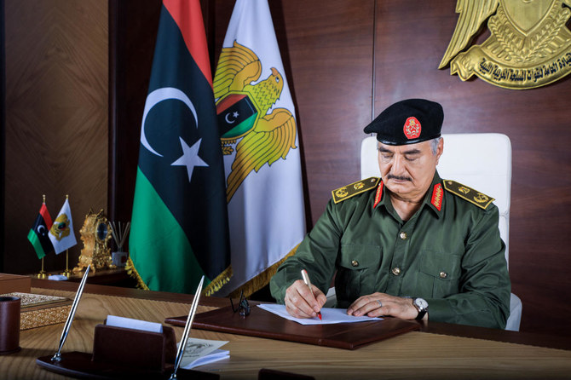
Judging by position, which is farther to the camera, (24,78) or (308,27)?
(308,27)

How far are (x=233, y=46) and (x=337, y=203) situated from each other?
1.58 m

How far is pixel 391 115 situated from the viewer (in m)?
1.64

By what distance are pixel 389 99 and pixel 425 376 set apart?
2.29 meters

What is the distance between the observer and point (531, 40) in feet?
8.43

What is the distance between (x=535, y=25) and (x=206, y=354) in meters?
2.35

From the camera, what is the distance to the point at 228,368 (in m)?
0.85

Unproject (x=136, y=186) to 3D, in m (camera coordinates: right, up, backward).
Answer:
(-0.75, 0.02, -2.72)

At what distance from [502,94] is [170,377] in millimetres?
2385

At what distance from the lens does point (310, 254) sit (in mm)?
1769

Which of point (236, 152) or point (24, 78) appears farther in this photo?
point (236, 152)

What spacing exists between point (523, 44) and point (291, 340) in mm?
2164

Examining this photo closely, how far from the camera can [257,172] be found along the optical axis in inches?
119

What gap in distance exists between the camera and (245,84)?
307 centimetres

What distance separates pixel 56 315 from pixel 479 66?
2.29m

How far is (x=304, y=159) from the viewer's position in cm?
323

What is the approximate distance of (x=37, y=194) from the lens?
2.66 meters

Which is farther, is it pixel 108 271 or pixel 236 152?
pixel 236 152

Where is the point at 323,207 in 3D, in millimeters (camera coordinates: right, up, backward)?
(223, -103, -3180)

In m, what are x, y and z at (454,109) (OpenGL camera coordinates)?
(0.87, 0.41, -2.78)

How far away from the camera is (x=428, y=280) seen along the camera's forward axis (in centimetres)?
167
